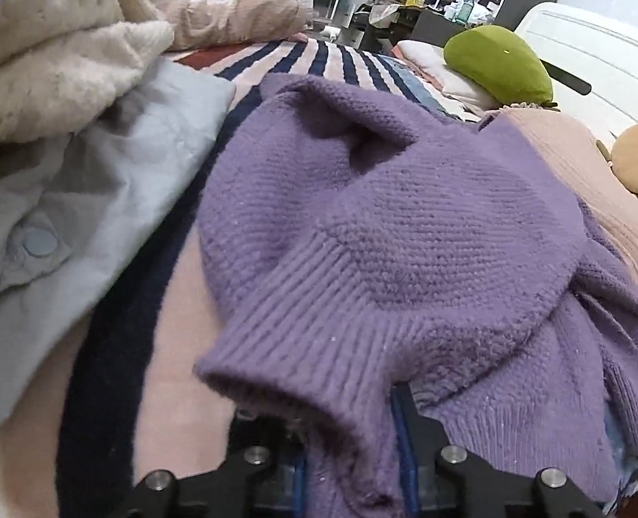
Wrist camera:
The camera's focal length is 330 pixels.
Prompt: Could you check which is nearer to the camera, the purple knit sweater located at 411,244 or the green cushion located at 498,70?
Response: purple knit sweater

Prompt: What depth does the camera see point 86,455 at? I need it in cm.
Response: 8.1

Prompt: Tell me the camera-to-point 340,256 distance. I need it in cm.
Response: 12.5

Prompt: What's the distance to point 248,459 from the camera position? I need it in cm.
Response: 7.2

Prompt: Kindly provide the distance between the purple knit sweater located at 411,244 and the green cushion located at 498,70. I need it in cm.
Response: 88.5

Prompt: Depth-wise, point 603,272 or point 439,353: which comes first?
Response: point 439,353

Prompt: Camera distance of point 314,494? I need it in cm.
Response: 7.5

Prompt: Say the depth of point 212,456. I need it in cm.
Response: 9.7

